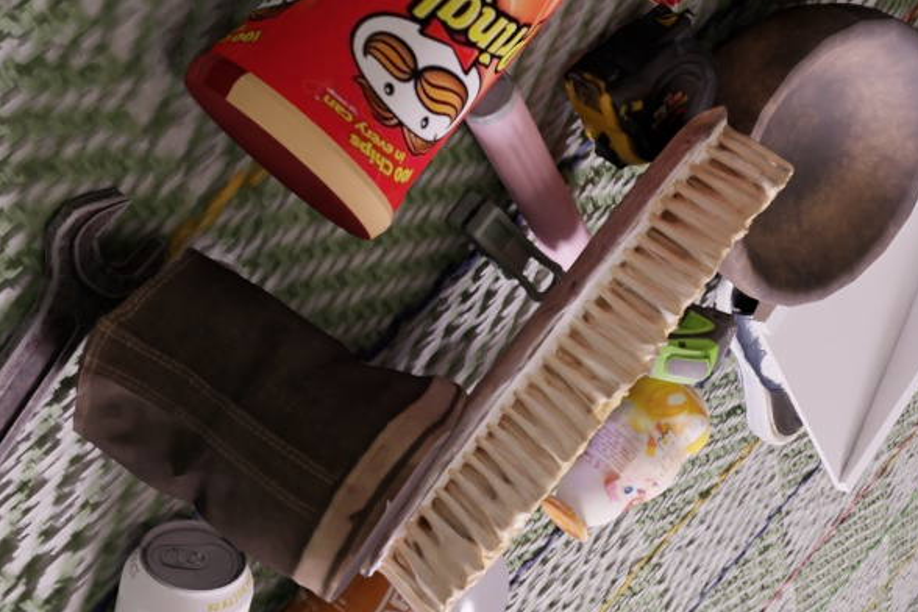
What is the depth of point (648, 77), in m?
0.662
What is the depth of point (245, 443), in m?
0.523
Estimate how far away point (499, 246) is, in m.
0.665
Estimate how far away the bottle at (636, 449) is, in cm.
83.6
